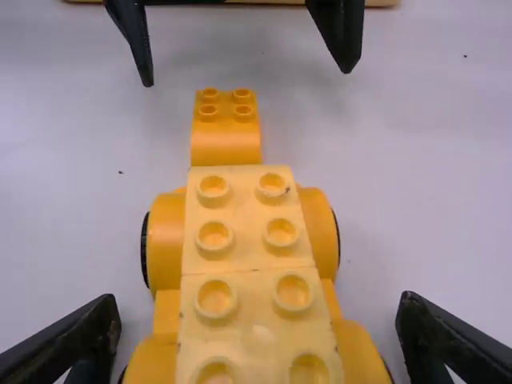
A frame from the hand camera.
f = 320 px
| horizontal and vertical fingertip correction for the curved yellow block at (321, 224) | 0.018 m right; 0.024 m up |
| claw tip to the black wheel at (145, 228) distance | 0.043 m |
| remaining stroke from the jaw tips to the curved yellow block at (321, 224) | 0.010 m |
